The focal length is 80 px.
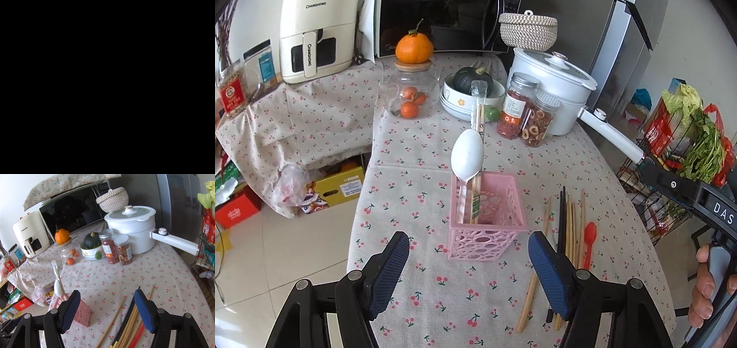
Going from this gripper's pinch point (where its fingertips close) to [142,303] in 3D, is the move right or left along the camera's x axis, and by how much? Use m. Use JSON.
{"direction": "right", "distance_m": 0.034}

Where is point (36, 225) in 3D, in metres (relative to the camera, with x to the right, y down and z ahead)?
(-0.467, -0.255, 0.489)

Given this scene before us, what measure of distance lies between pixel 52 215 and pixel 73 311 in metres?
0.56

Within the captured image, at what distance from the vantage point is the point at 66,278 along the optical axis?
1.489ft

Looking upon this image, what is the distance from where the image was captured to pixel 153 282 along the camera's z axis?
0.32 metres

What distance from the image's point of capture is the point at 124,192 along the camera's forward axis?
391mm

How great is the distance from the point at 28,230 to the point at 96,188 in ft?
1.65

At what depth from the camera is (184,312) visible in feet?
0.66

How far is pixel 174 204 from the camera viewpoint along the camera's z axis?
15.93 inches

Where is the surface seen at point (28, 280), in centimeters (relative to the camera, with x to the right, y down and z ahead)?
(-60.1, 12.7, 57.3)

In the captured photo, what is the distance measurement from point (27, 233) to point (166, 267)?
78.8cm

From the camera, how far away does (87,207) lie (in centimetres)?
53.5

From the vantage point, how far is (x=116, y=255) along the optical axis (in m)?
0.42

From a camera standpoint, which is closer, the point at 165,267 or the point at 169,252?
the point at 165,267

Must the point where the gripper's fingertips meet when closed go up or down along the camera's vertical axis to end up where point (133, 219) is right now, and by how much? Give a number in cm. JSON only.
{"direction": "up", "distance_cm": 19.7}

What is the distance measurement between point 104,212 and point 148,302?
24.77 inches

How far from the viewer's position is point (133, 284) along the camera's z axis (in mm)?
341

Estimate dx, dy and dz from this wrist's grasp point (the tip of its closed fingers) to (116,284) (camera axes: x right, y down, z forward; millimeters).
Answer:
(30, 39, 231)

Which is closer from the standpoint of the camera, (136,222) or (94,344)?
(94,344)

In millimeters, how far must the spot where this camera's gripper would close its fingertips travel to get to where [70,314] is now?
62

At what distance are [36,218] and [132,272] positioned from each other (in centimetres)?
66.7

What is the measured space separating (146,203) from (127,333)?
70.1cm

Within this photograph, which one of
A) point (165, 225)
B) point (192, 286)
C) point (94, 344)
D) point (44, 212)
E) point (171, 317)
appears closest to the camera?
point (171, 317)

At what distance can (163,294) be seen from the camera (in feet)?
0.90

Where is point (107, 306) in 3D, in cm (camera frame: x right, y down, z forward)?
(-0.2, 13.9, 30.4)

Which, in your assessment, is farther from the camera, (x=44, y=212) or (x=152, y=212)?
(x=44, y=212)

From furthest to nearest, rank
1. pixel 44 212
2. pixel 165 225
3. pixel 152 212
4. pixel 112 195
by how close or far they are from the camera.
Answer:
pixel 165 225 > pixel 44 212 > pixel 112 195 > pixel 152 212
